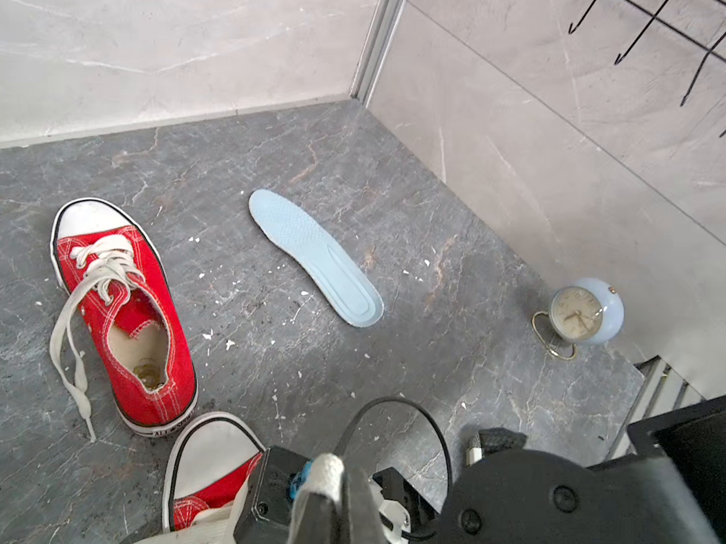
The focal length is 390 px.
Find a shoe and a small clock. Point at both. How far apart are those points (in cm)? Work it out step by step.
Shoe: at (101, 248), depth ≈ 36.8 cm
Small clock: at (586, 306), depth ≈ 51.8 cm
Difference across the image ≈ 55.8 cm
Depth difference = 51.8 − 36.8 = 15.0 cm
Distance = √(difference across the image² + depth difference²) = √(55.8² + 15.0²) = 57.8 cm
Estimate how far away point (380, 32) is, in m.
0.78
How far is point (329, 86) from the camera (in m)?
0.81
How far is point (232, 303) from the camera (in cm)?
44.2
